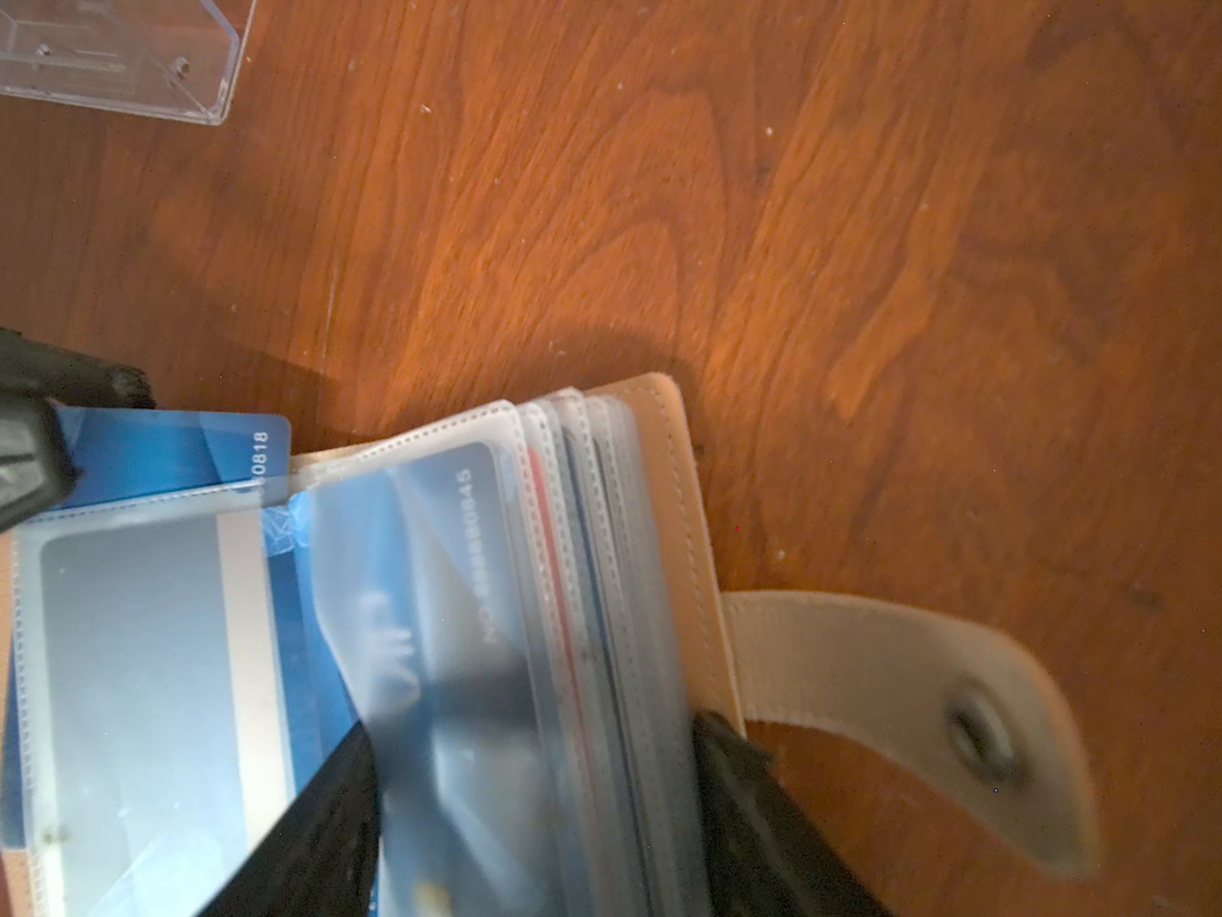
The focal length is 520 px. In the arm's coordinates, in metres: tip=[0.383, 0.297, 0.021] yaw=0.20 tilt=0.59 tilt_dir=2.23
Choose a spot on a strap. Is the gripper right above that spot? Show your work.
Strap: pixel (907, 678)
Spot straight below the gripper: (545, 748)
Offset right in the image ≈ 0.060 m
Offset up in the image ≈ 0.015 m
Image right, in the arm's axes = (cos(yaw), sin(yaw)) = (cos(0.20), sin(0.20)) = (0.980, 0.199)
Image up, in the arm's axes = (-sin(yaw), cos(yaw)) = (-0.199, 0.980)
Move = offset right * image right + offset up * image up = 0.060 * (0.980, 0.199) + 0.015 * (-0.199, 0.980) = (0.056, 0.027) m
Goal = tip + move = (0.383, 0.297) + (0.056, 0.027) = (0.439, 0.324) m
Distance to move = sqrt(0.056^2 + 0.027^2) = 0.062 m
Lined up (within 0.02 m)? 0.062 >= 0.02, so no
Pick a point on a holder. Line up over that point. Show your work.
Holder: pixel (673, 480)
Spot straight below the gripper: (545, 748)
Offset right in the image ≈ 0.024 m
Offset up in the image ≈ 0.046 m
Image right, in the arm's axes = (cos(yaw), sin(yaw)) = (cos(0.20), sin(0.20)) = (0.980, 0.199)
Image up, in the arm's axes = (-sin(yaw), cos(yaw)) = (-0.199, 0.980)
Move = offset right * image right + offset up * image up = 0.024 * (0.980, 0.199) + 0.046 * (-0.199, 0.980) = (0.014, 0.050) m
Goal = tip + move = (0.383, 0.297) + (0.014, 0.050) = (0.397, 0.347) m
Distance to move = sqrt(0.014^2 + 0.050^2) = 0.052 m
Lined up before the move (within 0.02 m)? 0.052 >= 0.02, so no
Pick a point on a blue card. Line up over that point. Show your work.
Blue card: pixel (174, 454)
Spot straight below the gripper: (545, 748)
Offset right in the image ≈ -0.071 m
Offset up in the image ≈ 0.050 m
Image right, in the arm's axes = (cos(yaw), sin(yaw)) = (cos(0.20), sin(0.20)) = (0.980, 0.199)
Image up, in the arm's axes = (-sin(yaw), cos(yaw)) = (-0.199, 0.980)
Move = offset right * image right + offset up * image up = -0.071 * (0.980, 0.199) + 0.050 * (-0.199, 0.980) = (-0.080, 0.035) m
Goal = tip + move = (0.383, 0.297) + (-0.080, 0.035) = (0.303, 0.332) m
Distance to move = sqrt((-0.080)^2 + 0.035^2) = 0.087 m
Lined up before the move (within 0.02 m)? 0.087 >= 0.02, so no
